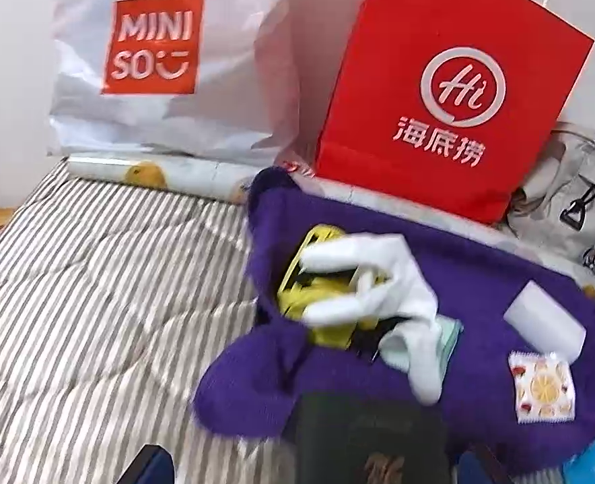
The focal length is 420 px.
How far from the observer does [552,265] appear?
393mm

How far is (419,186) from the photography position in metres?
0.436

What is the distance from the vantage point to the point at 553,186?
0.434 m

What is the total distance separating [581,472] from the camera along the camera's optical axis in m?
0.217

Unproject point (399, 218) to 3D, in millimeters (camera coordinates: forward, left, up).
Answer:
(372, -92, 23)

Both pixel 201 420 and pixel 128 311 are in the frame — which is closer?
pixel 201 420

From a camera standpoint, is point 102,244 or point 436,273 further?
point 436,273

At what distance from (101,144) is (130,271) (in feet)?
0.490

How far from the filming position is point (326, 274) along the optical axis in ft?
0.932

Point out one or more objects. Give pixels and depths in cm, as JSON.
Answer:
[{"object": "white glove", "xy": [378, 282], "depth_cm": 25.9}, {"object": "red paper bag", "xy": [449, 94], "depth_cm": 37.1}, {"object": "small patterned sachet", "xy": [540, 387], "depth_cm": 28.4}, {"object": "white sponge block", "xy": [544, 317], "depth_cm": 32.7}, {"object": "purple blanket", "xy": [481, 321], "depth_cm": 33.4}, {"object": "white shopping bag", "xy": [183, 27], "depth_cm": 29.9}]

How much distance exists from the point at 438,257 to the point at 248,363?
9.00 inches

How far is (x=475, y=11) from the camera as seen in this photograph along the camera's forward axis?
1.038 ft

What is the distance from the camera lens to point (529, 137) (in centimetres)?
38.6

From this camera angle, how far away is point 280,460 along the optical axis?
20.7cm

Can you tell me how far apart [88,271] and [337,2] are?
14.50 inches

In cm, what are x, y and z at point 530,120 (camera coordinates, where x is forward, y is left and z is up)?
(37.3, -23.5, 14.0)

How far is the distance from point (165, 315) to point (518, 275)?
333 millimetres

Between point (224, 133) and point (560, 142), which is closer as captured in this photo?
point (224, 133)
